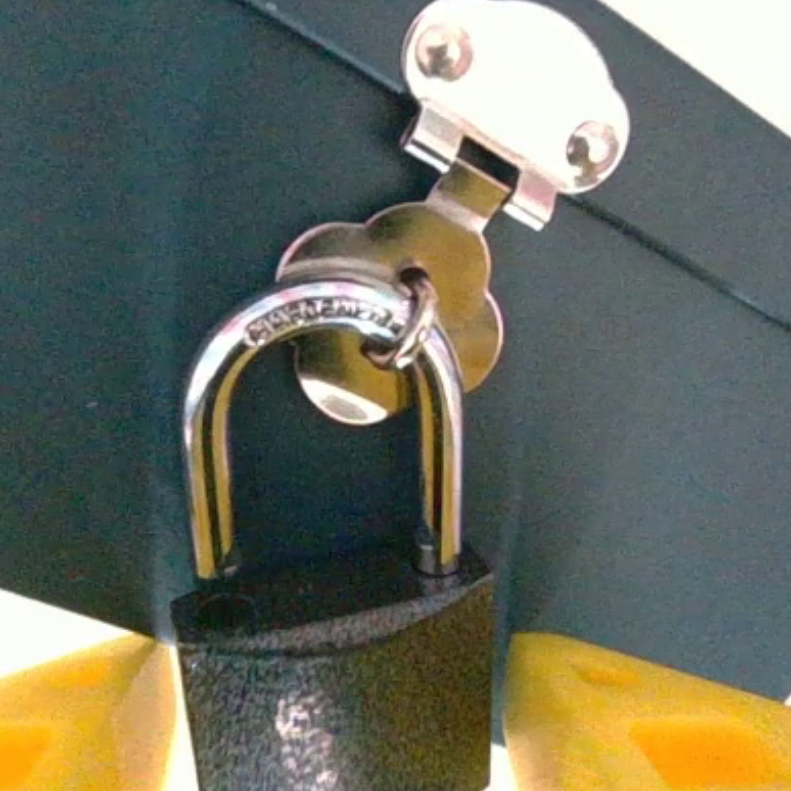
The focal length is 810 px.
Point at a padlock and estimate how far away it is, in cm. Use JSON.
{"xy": [334, 671], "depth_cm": 7.3}
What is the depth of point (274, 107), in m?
0.072
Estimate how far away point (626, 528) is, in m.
0.092
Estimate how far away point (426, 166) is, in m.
0.076
